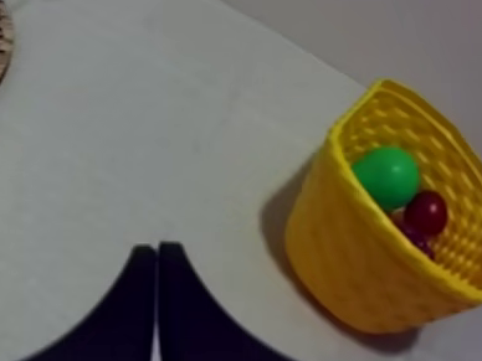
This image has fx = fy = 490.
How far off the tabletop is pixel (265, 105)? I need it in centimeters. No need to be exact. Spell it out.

Zero centimetres

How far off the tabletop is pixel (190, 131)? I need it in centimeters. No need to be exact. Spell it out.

Zero centimetres

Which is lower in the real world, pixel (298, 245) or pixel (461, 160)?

Pixel (298, 245)

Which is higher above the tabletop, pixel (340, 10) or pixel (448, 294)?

Pixel (448, 294)

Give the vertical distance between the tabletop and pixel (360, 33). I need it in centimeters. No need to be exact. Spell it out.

Six centimetres

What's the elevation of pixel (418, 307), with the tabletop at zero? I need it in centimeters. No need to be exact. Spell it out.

Seven centimetres

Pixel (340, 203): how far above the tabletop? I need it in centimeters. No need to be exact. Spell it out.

Nine centimetres

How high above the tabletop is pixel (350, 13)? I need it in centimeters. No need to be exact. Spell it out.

Seven centimetres

